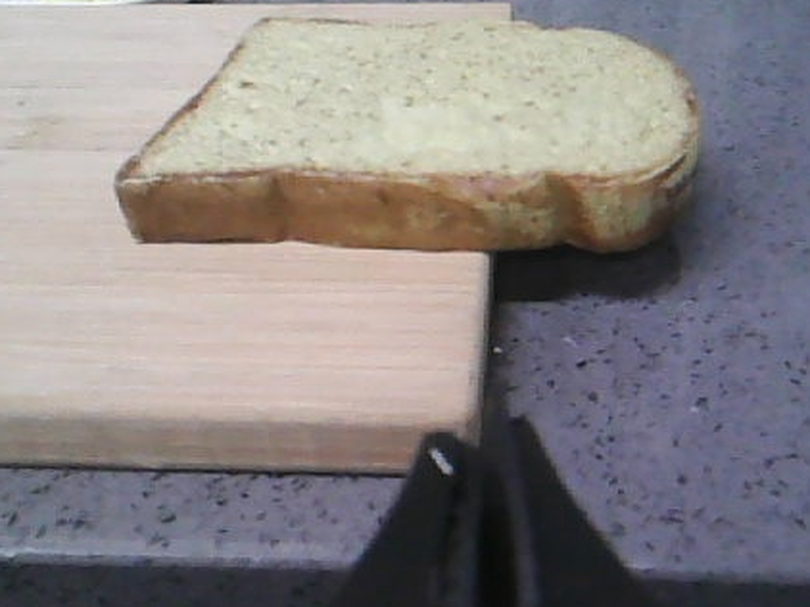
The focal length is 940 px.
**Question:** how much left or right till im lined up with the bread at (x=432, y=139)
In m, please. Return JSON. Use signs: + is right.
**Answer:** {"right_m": -0.012}

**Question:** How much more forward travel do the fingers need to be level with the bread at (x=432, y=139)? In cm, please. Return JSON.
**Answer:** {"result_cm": 13.8}

